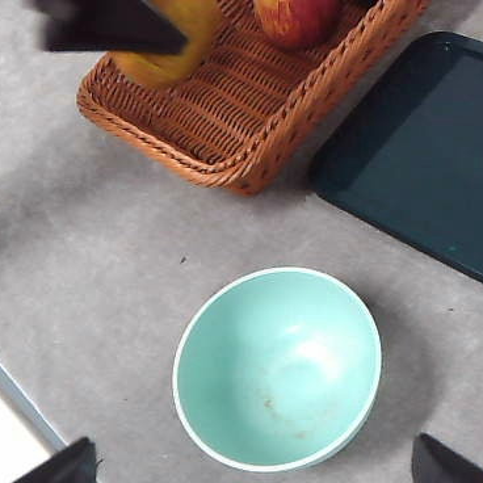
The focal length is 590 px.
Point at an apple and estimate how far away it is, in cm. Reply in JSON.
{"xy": [293, 25], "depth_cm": 44.4}
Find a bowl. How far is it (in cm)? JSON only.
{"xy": [278, 364], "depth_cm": 38.4}
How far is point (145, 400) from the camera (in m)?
0.407
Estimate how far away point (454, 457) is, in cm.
10.8
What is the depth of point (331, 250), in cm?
41.1
